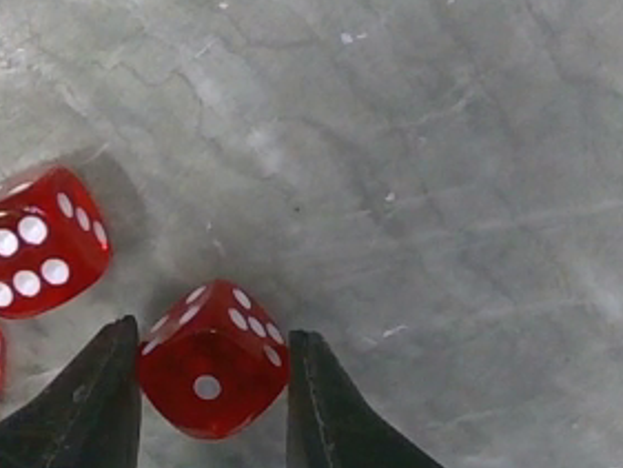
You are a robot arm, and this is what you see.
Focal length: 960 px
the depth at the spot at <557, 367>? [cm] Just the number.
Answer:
15.9
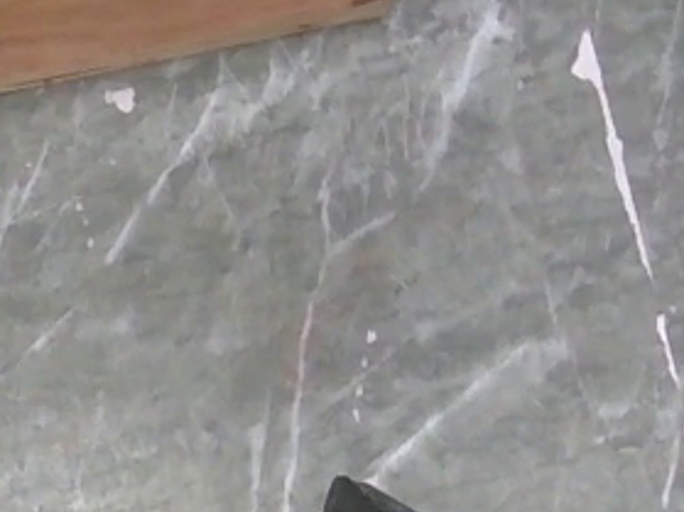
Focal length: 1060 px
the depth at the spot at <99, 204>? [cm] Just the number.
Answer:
41.0
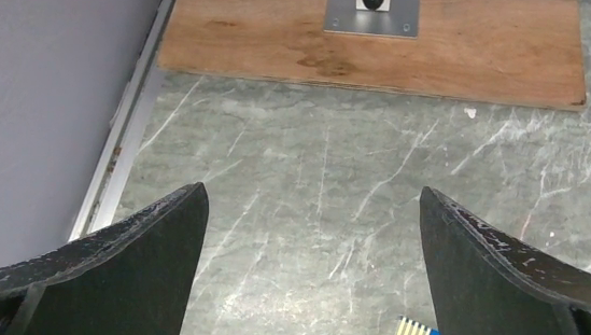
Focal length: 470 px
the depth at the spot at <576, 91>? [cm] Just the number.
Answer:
43.4
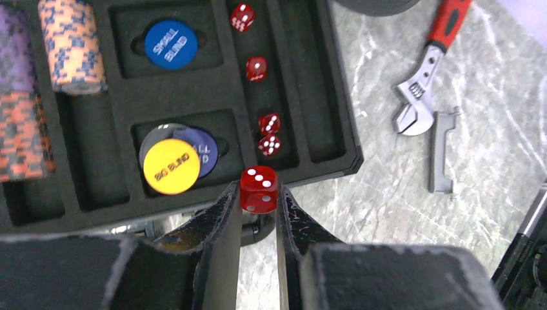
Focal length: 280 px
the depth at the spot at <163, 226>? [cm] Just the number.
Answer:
28.2
